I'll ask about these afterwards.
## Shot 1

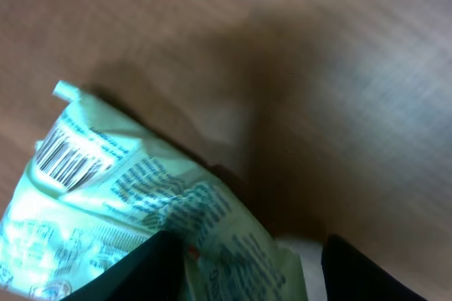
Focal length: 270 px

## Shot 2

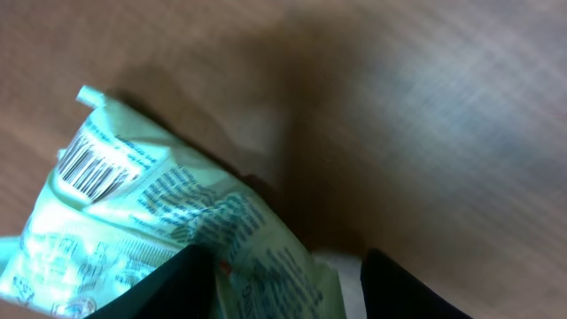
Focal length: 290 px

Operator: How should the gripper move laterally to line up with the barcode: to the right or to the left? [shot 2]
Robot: Left.
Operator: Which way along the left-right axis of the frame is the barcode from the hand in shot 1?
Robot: Left.
